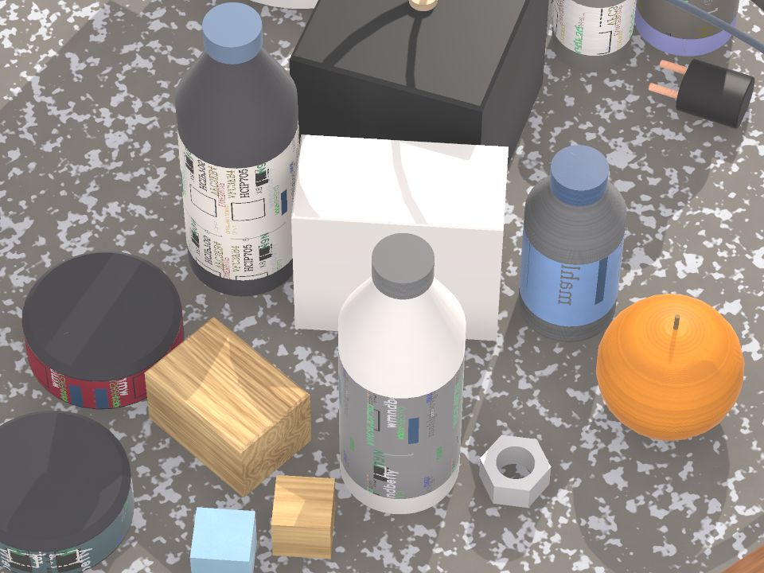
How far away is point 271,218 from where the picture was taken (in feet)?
5.07

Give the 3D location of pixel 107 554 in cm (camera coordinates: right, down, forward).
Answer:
(-14.1, 13.7, 148.7)

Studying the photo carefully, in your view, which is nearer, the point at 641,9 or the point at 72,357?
the point at 72,357

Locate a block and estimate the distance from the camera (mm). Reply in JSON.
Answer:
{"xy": [228, 406], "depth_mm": 1496}

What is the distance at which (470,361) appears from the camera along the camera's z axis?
1568 millimetres

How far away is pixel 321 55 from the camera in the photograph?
1.54m

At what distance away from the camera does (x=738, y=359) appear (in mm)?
1506

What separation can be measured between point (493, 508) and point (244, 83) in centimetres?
25.5

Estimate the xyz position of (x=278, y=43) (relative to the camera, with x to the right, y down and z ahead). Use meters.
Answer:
(-0.060, -0.142, 1.701)

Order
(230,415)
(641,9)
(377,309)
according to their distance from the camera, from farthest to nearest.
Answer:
(641,9)
(230,415)
(377,309)

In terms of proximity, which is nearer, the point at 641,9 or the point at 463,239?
the point at 463,239

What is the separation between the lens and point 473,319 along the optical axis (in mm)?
1560

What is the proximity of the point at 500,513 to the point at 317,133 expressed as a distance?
235mm

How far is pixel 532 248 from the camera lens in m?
1.53

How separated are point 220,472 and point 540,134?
0.29 meters

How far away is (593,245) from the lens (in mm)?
1509

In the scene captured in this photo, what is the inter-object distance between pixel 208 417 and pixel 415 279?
0.562ft

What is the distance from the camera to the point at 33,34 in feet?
5.59

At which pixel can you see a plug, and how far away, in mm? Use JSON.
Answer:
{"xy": [710, 91], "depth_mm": 1648}
